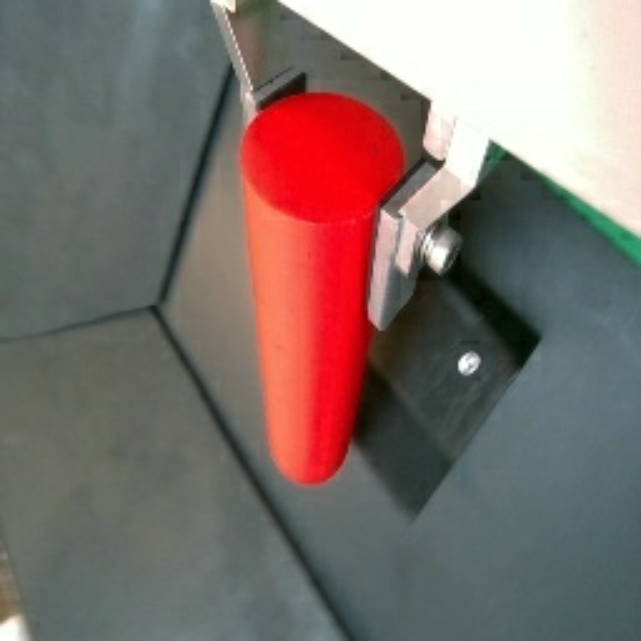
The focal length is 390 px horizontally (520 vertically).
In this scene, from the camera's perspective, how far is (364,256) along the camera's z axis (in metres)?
0.118

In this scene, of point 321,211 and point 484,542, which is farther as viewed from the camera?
point 484,542

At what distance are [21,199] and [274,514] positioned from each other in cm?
33.3

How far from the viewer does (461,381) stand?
0.784 feet

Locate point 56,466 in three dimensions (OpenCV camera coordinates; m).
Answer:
(-0.250, 0.107, 0.377)

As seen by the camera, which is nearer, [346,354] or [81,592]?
[346,354]

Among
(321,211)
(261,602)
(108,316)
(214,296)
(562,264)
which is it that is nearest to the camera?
(321,211)

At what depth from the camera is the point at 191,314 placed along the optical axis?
400 millimetres

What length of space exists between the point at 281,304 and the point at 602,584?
0.216 meters

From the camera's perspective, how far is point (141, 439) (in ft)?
1.242

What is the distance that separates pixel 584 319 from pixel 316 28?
0.230m

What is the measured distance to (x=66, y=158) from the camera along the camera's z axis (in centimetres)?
36.1

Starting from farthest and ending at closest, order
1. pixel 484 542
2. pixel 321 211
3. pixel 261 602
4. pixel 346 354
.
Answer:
1. pixel 261 602
2. pixel 484 542
3. pixel 346 354
4. pixel 321 211

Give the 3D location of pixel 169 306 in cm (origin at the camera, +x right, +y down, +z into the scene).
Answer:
(-15.6, -1.1, 42.2)

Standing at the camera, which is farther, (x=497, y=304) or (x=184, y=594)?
(x=184, y=594)

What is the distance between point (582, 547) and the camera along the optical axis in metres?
0.215

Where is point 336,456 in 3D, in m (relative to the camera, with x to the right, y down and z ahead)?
(0.013, 0.056, 0.213)

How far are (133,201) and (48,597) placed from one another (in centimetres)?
27.5

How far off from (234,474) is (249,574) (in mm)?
66

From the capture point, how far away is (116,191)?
14.70 inches

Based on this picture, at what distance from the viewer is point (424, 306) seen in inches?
9.79

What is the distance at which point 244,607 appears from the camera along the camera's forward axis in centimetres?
31.8

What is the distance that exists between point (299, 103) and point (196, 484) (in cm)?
30.0
